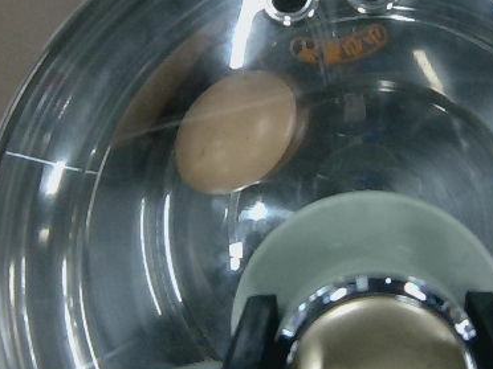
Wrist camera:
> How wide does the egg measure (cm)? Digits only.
5.9
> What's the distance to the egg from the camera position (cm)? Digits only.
25.8
